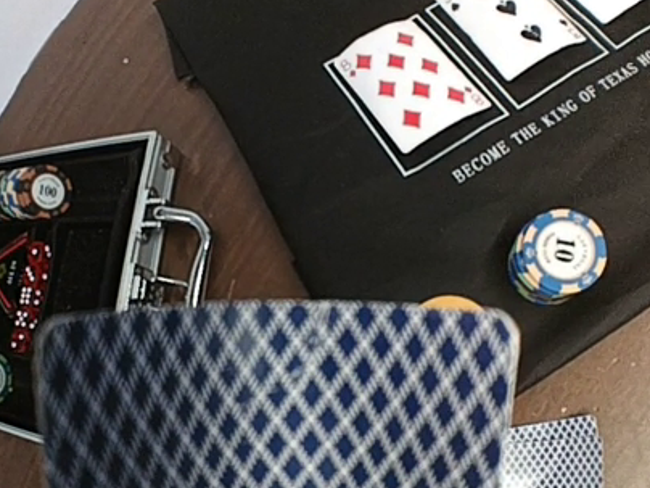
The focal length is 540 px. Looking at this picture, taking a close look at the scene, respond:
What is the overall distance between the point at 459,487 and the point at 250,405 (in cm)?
2.4

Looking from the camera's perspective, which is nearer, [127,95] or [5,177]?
[5,177]

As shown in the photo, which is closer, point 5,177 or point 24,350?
point 24,350

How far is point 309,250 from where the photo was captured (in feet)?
0.95

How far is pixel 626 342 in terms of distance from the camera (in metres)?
0.23

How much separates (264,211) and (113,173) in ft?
0.39

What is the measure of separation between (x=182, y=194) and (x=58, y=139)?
0.503 feet

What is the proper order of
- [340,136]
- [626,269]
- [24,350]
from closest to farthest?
[626,269] → [340,136] → [24,350]

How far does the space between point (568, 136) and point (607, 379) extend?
0.423ft

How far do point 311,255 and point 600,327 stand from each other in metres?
0.15

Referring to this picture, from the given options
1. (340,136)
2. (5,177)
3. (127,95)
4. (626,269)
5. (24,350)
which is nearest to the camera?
(626,269)

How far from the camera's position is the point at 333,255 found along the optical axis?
286 millimetres

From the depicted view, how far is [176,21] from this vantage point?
37.9 centimetres

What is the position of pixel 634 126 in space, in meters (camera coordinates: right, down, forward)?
(0.170, -0.066, 0.260)

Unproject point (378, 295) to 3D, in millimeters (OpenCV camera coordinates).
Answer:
(27, 26, 273)

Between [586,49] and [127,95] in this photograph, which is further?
[127,95]

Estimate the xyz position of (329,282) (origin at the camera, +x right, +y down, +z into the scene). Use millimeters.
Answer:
(2, 20, 281)

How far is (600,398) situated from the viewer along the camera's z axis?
0.23m

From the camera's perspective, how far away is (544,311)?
0.25 metres

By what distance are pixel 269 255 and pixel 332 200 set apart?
50 mm

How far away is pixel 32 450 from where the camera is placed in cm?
32.8

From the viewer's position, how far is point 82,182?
0.37 meters

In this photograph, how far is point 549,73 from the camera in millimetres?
285
